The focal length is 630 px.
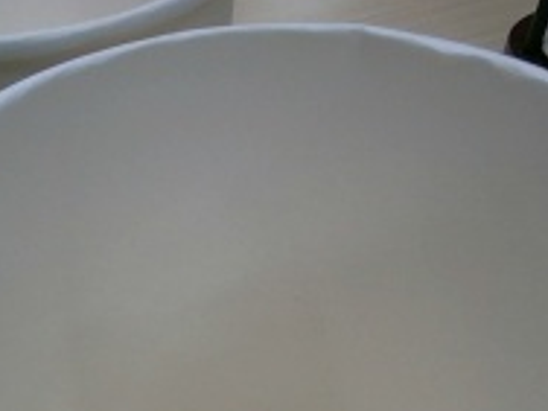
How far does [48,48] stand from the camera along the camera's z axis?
0.10 metres

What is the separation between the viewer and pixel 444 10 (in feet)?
1.17

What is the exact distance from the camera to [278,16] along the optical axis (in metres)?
0.35

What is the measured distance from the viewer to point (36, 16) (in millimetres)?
164

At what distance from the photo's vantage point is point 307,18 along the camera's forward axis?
0.35 meters

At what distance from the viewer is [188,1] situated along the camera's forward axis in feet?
0.35

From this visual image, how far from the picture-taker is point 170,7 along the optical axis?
0.347 feet

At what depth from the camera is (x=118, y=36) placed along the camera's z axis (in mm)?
95

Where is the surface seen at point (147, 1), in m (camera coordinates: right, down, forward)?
(-0.032, -0.051, 0.159)

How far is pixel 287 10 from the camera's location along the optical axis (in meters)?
0.36
